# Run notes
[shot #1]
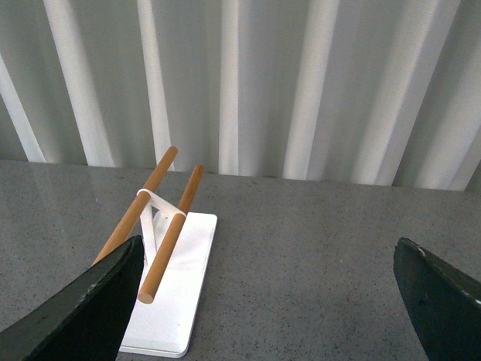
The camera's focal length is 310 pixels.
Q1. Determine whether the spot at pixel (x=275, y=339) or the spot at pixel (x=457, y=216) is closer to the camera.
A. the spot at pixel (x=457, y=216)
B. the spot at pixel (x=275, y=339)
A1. B

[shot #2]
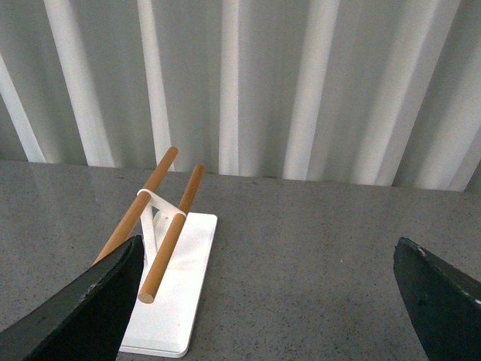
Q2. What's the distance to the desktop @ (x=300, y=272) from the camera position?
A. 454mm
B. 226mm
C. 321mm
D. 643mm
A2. A

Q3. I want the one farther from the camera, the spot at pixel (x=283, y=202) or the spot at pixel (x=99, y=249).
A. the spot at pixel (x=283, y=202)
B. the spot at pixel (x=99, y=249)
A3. A

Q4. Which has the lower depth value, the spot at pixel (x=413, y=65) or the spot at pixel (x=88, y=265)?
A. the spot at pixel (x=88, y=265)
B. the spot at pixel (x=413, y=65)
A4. A

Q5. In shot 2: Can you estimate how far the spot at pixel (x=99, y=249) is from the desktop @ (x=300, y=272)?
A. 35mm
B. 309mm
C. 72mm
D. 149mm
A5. B

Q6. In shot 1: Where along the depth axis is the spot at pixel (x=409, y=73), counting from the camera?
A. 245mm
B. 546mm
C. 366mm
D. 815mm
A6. B

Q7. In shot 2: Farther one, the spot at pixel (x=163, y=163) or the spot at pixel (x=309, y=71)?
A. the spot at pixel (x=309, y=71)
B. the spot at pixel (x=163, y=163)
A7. A

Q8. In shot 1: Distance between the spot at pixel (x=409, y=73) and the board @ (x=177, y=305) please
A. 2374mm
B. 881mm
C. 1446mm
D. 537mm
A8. D

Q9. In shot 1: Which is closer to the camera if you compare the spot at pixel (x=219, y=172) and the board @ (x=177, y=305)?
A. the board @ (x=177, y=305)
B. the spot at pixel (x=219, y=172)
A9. A

